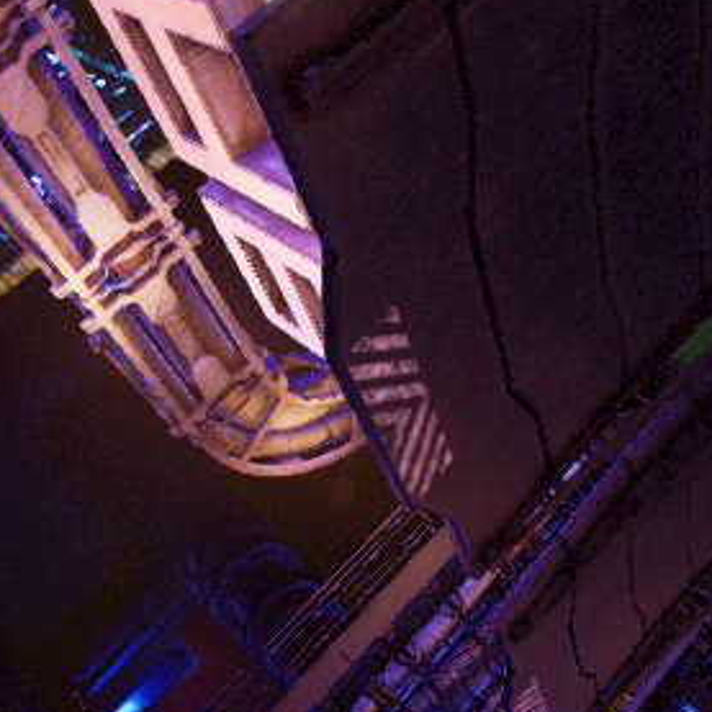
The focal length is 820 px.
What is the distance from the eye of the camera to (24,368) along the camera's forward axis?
68.6 meters

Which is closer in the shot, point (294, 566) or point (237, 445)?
point (237, 445)

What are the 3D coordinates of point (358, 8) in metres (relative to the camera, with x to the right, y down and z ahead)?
(0.00, -1.16, 2.71)

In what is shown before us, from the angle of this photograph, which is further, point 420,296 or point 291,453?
point 291,453

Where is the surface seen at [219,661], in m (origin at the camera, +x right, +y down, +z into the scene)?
(-11.61, 25.61, 69.14)

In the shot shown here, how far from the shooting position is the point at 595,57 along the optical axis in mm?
3837

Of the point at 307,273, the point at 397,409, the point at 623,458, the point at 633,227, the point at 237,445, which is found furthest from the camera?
the point at 237,445

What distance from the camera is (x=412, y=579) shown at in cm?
1908

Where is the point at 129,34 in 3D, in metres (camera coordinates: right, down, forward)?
(-3.00, -4.24, 10.58)

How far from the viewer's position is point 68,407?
70.8 metres

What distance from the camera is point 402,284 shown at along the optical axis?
3525 mm

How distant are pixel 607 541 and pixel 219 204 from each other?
8.20 meters

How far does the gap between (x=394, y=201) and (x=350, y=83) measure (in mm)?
573

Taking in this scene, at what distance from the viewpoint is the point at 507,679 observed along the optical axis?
7.03 metres

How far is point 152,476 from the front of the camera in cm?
7120

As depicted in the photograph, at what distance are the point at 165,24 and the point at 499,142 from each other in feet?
23.2

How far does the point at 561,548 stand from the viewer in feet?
21.2

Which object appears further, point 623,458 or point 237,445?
point 237,445

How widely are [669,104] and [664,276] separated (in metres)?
1.32

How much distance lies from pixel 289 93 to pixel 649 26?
2.23 meters

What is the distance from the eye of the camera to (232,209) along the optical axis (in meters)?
12.7

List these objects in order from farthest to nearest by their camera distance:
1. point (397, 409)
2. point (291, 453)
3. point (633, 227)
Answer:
point (291, 453), point (633, 227), point (397, 409)

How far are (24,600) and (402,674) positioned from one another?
69407 mm
